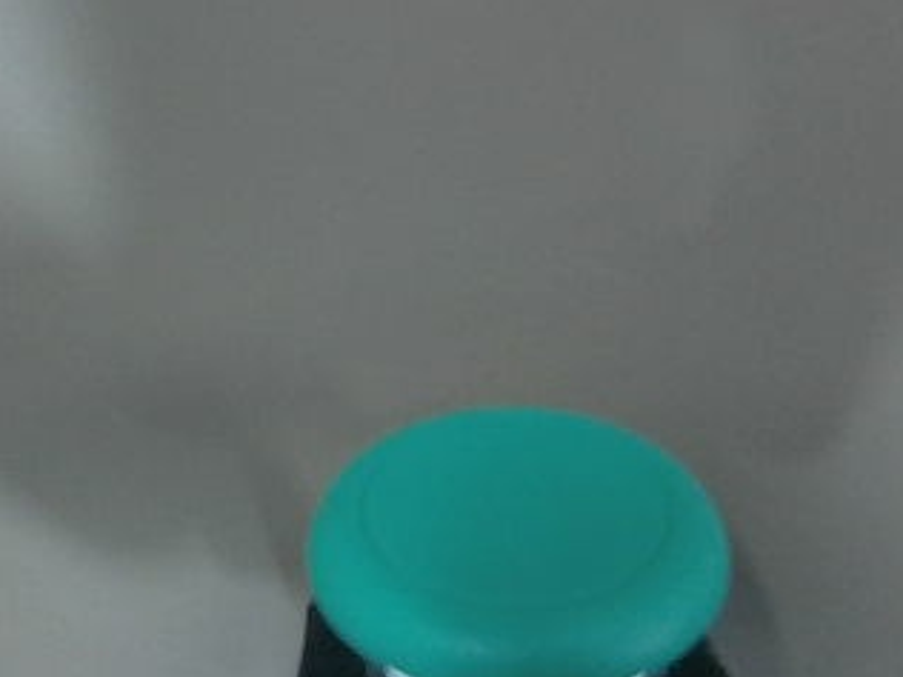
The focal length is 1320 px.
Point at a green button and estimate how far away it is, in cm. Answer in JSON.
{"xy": [504, 555], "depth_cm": 12.6}
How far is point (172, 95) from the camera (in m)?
0.161
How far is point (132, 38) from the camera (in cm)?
15.8
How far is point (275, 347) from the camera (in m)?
0.170
